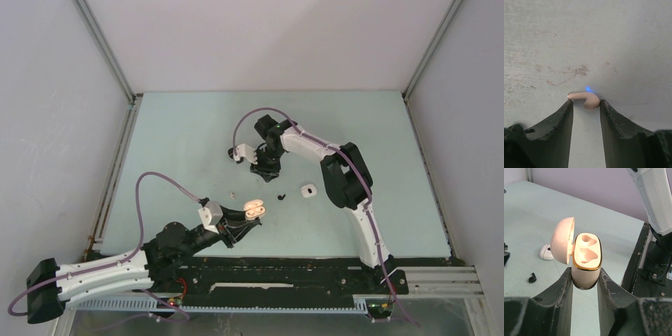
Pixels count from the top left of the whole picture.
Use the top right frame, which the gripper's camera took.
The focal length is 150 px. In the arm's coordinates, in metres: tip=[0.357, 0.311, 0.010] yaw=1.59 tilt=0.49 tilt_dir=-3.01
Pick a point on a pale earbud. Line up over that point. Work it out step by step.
Pale earbud: pixel (586, 99)
Spot straight below the gripper: (585, 101)
Error right in the picture: about 0.001 m
Error up in the picture: about 0.002 m
Picture right, in the arm's axes = (cos(yaw), sin(yaw)) = (cos(1.59), sin(1.59)) = (-0.019, 1.000)
Picture up, in the arm's axes = (-sin(yaw), cos(yaw)) = (-1.000, -0.019)
Move = error right * picture right + error up * picture up = 0.001 * (-0.019, 1.000) + 0.002 * (-1.000, -0.019) = (-0.002, 0.001) m
New position = tip + move = (0.357, 0.311) + (-0.002, 0.001) = (0.355, 0.312) m
Distance to move = sqrt((-0.002)^2 + 0.001^2) = 0.002 m
Already lined up (within 0.02 m)? 0.002 < 0.02, so yes
